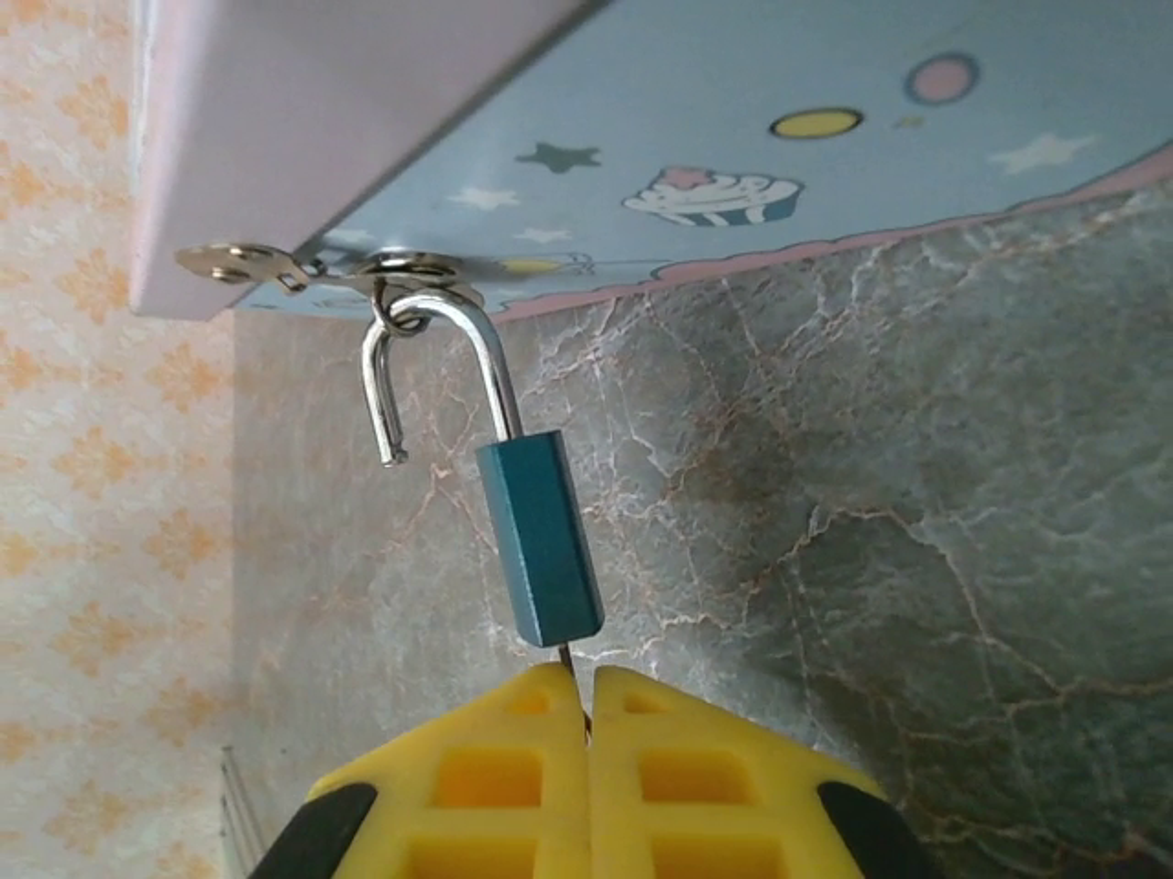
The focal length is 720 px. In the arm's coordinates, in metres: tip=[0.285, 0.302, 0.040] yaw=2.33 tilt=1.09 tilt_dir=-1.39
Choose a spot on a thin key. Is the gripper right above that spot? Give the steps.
Thin key: at (569, 661)
Where the gripper would land: (736, 675)
Gap right in the image ~ 0.000 m
Gap up in the image ~ 0.006 m
Image right, in the arm's axes = (cos(yaw), sin(yaw)) = (cos(2.33), sin(2.33)) = (-0.688, 0.725)
Image up, in the arm's axes = (-sin(yaw), cos(yaw)) = (-0.725, -0.688)
Move = gap right * image right + gap up * image up = 0.000 * (-0.688, 0.725) + 0.006 * (-0.725, -0.688) = (-0.004, -0.004) m
New position = tip + move = (0.285, 0.302) + (-0.004, -0.004) = (0.281, 0.298) m
Length of the move = sqrt((-0.004)**2 + (-0.004)**2) = 0.006 m
Lined up (within 0.02 m)? 0.006 < 0.02, so yes
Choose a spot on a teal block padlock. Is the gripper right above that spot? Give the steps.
Teal block padlock: at (541, 535)
Where the gripper would land: (736, 675)
Gap right in the image ~ 0.005 m (measured in the arm's xy plane; from this camera angle, the point appears left of the landing spot)
Gap up in the image ~ 0.023 m
Image right, in the arm's axes = (cos(yaw), sin(yaw)) = (cos(2.33), sin(2.33)) = (-0.688, 0.725)
Image up, in the arm's axes = (-sin(yaw), cos(yaw)) = (-0.725, -0.688)
Move = gap right * image right + gap up * image up = 0.005 * (-0.688, 0.725) + 0.023 * (-0.725, -0.688) = (-0.020, -0.012) m
New position = tip + move = (0.285, 0.302) + (-0.020, -0.012) = (0.265, 0.290) m
Length of the move = sqrt((-0.020)**2 + (-0.012)**2) = 0.023 m
Lined up (within 0.02 m)? 0.023 >= 0.02, so no
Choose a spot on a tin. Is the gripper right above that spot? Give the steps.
Tin: at (734, 110)
Where the gripper would land: (736, 675)
Gap right in the image ~ 0.042 m
Gap up in the image ~ 0.056 m
Image right, in the arm's axes = (cos(yaw), sin(yaw)) = (cos(2.33), sin(2.33)) = (-0.688, 0.725)
Image up, in the arm's axes = (-sin(yaw), cos(yaw)) = (-0.725, -0.688)
Move = gap right * image right + gap up * image up = 0.042 * (-0.688, 0.725) + 0.056 * (-0.725, -0.688) = (-0.069, -0.008) m
New position = tip + move = (0.285, 0.302) + (-0.069, -0.008) = (0.216, 0.294) m
Length of the move = sqrt((-0.069)**2 + (-0.008)**2) = 0.069 m
Lined up (within 0.02 m)? 0.069 >= 0.02, so no
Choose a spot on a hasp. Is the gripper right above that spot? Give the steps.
Hasp: at (418, 266)
Where the gripper would land: (736, 675)
Gap right in the image ~ -0.012 m
Gap up in the image ~ 0.058 m
Image right, in the arm's axes = (cos(yaw), sin(yaw)) = (cos(2.33), sin(2.33)) = (-0.688, 0.725)
Image up, in the arm's axes = (-sin(yaw), cos(yaw)) = (-0.725, -0.688)
Move = gap right * image right + gap up * image up = -0.012 * (-0.688, 0.725) + 0.058 * (-0.725, -0.688) = (-0.034, -0.049) m
New position = tip + move = (0.285, 0.302) + (-0.034, -0.049) = (0.251, 0.253) m
Length of the move = sqrt((-0.034)**2 + (-0.049)**2) = 0.060 m
Lined up (within 0.02 m)? 0.060 >= 0.02, so no
